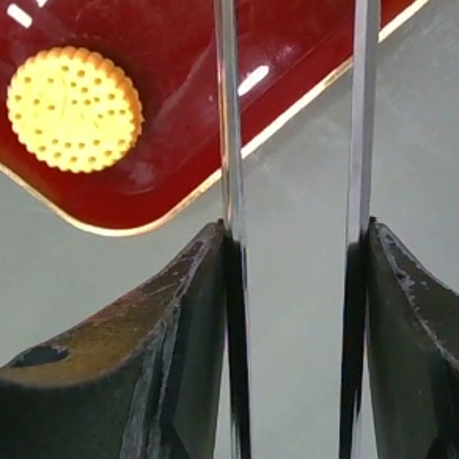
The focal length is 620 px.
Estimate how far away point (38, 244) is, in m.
0.266
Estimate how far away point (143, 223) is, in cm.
23.9
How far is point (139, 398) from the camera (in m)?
0.062
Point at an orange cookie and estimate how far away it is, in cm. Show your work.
Position in the image: (74, 109)
Edge pixels: (18, 69), (129, 149)
Size in the image = √((129 − 18)² + (149 − 69)²) = 137 px
Physical size ≈ 4.7 cm
Depth = focal length × physical size / size in the image = 620 × 4.7 / 137 = 21.3 cm
